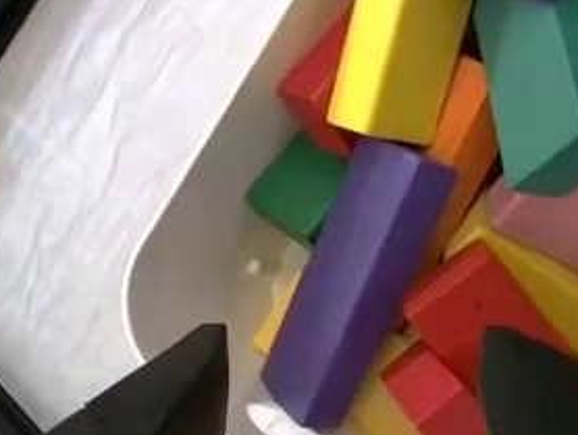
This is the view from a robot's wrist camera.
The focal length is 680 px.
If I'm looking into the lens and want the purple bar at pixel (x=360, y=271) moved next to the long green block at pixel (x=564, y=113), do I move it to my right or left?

Left

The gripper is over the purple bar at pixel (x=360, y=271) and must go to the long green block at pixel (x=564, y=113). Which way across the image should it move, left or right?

Right

